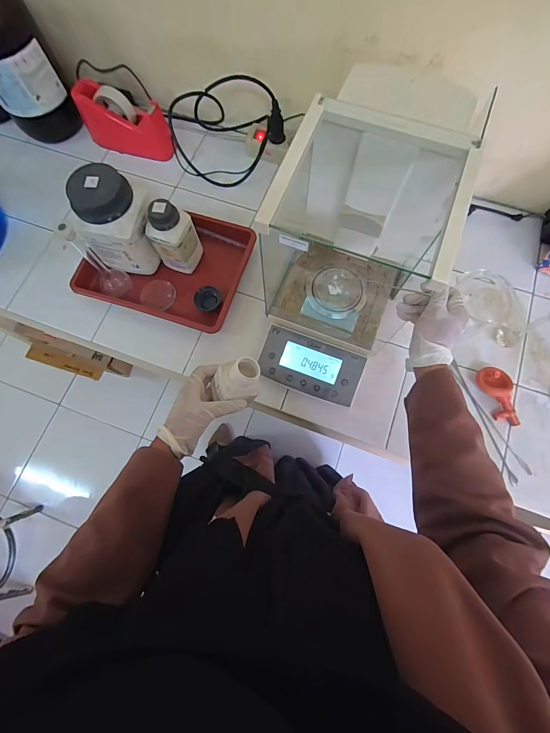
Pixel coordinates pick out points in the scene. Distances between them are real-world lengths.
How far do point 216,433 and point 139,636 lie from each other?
1055 millimetres

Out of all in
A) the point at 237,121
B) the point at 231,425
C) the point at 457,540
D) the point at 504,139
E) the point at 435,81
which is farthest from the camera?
the point at 231,425

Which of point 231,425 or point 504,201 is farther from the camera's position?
point 231,425

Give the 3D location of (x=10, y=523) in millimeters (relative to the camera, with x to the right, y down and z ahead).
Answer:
(-995, 590, 1191)

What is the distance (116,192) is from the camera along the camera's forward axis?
0.530m

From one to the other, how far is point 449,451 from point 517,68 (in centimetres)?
66.6

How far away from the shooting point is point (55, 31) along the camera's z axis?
2.351 ft

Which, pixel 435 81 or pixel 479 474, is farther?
pixel 435 81

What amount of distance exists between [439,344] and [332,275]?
0.252 m

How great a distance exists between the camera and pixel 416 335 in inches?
17.00

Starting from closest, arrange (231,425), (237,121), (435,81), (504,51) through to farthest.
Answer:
(435,81), (504,51), (237,121), (231,425)

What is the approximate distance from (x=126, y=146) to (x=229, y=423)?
980 millimetres

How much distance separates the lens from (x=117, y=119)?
2.347 feet

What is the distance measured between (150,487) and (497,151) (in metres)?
0.852

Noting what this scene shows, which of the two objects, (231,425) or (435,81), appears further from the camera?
(231,425)

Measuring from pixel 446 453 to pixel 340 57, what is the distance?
68.5 cm

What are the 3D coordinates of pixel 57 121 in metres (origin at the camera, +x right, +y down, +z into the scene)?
(-0.521, -0.587, 0.759)

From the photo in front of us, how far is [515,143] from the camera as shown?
2.034 ft

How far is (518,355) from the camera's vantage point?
2.015ft

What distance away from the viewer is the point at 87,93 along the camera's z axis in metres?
0.698

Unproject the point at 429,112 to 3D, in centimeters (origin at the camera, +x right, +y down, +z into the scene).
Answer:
(24.0, -39.4, 49.1)

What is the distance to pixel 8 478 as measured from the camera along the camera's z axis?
152.0 centimetres

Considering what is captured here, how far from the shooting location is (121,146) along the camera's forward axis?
0.771 meters
